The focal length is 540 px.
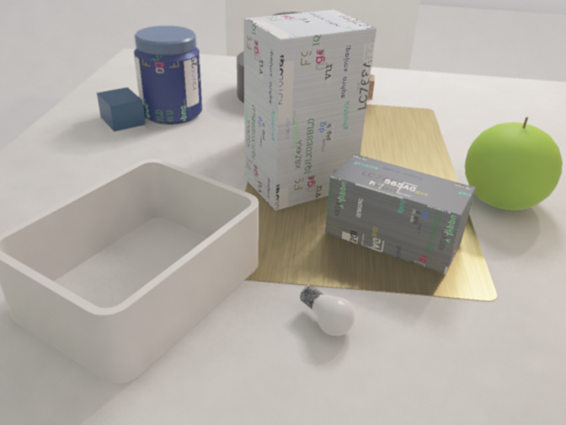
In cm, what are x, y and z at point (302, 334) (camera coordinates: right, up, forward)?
(1.4, -8.3, 36.7)

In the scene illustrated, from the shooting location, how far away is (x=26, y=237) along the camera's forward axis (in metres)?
0.365

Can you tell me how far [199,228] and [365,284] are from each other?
0.144 meters

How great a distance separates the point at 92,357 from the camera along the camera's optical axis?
1.065 feet

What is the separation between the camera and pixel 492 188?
0.473 meters

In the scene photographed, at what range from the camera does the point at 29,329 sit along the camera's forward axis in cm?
35.9

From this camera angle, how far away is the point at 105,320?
0.981 ft

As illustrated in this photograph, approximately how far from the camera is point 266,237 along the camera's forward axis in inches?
17.95

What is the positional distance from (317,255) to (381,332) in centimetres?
9.2

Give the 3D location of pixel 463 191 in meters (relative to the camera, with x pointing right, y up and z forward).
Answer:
(0.141, 0.016, 0.419)

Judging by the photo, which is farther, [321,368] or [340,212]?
[340,212]

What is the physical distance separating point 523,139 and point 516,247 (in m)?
0.093

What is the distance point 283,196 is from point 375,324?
156 millimetres

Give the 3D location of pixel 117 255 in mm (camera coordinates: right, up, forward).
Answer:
(-129, -34, 425)

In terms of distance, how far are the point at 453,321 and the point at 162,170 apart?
9.97 inches

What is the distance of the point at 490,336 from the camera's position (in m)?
0.371

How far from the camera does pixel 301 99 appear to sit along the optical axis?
441 millimetres

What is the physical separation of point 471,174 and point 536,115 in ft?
0.901

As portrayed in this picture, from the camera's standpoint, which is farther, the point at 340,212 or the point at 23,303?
the point at 340,212

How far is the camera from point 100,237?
423 mm
